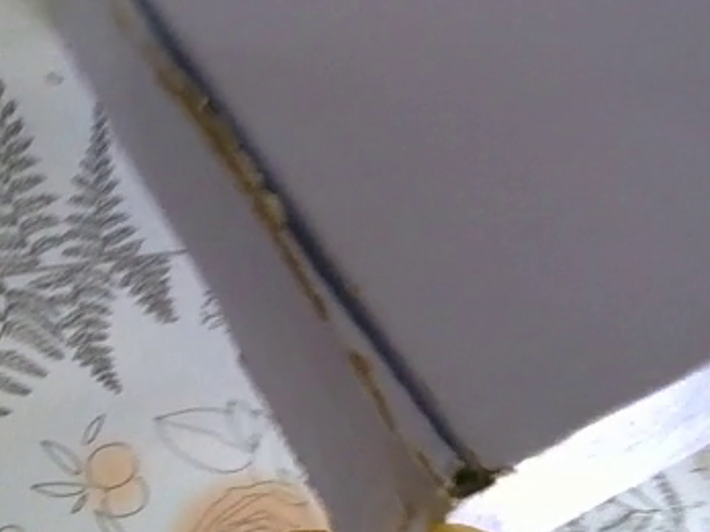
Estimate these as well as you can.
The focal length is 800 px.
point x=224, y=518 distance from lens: 0.189 m.
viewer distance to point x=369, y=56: 0.128 m.
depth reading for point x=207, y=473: 0.187 m.
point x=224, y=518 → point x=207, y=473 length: 0.012 m.
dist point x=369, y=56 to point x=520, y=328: 0.054 m.
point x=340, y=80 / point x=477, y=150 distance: 0.024 m.
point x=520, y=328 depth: 0.098 m.
